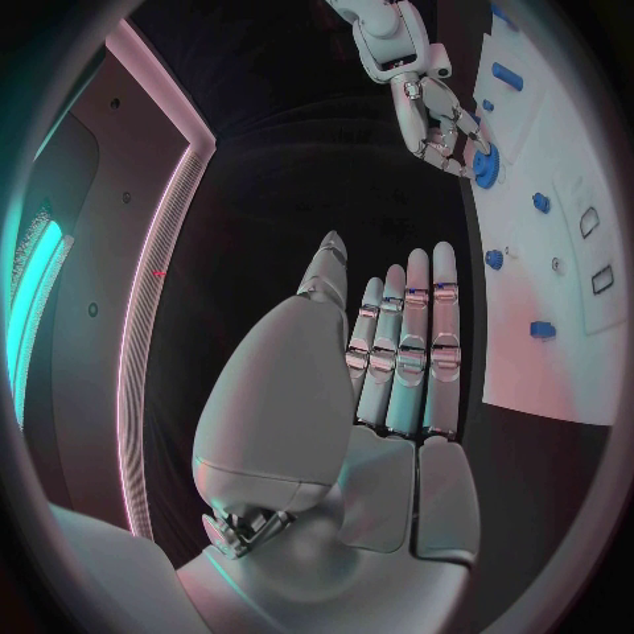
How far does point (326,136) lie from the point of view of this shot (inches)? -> Approximately 31.0 inches.
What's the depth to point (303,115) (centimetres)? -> Approximately 90.3 centimetres.
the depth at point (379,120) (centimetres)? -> Approximately 70.7 centimetres.
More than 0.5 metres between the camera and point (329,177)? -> Yes.
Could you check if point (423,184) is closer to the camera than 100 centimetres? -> Yes.
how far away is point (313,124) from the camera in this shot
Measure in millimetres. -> Approximately 846 millimetres.
